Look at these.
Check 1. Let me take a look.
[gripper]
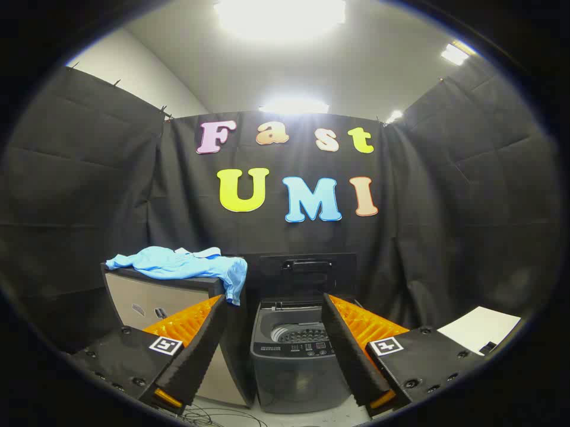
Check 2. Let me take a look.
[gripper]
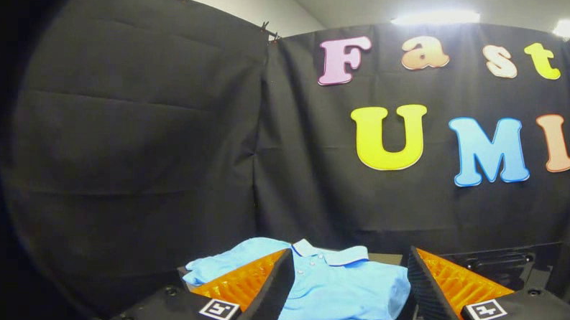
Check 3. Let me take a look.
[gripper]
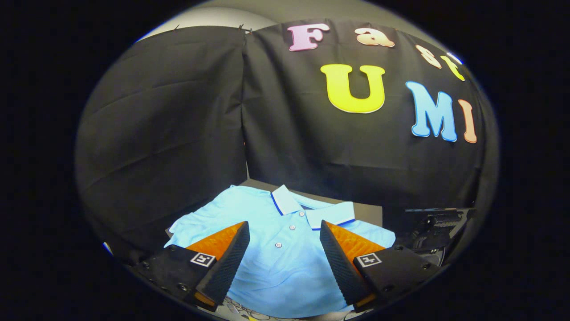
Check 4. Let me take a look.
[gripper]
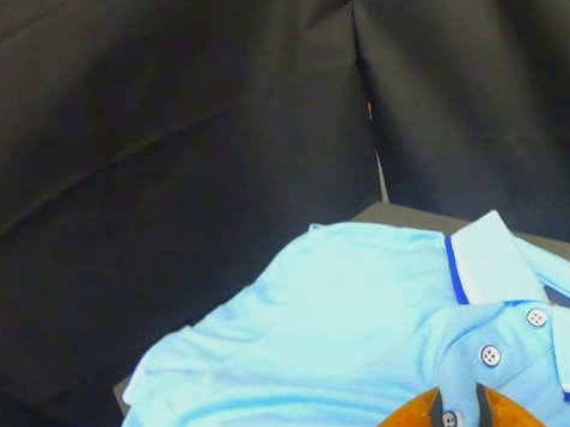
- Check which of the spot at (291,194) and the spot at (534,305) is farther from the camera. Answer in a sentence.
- The spot at (291,194) is the more distant one.
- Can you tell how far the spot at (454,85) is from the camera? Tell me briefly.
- Roughly 619 mm.
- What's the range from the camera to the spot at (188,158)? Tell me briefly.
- About 639 mm.
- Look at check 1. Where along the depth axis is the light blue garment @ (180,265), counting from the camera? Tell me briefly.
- Around 427 mm.
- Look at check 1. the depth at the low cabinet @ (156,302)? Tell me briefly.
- Roughly 345 mm from the viewpoint.
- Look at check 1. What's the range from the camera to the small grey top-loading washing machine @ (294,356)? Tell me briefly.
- Estimated at 413 mm.
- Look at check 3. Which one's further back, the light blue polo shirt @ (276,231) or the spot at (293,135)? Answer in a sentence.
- The spot at (293,135) is the more distant one.
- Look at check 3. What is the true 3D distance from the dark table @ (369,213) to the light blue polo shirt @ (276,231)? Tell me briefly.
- Around 195 mm.
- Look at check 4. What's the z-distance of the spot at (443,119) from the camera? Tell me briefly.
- About 659 mm.
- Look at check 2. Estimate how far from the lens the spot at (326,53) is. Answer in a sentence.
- It's about 1108 mm away.
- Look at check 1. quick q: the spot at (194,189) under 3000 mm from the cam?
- Yes.
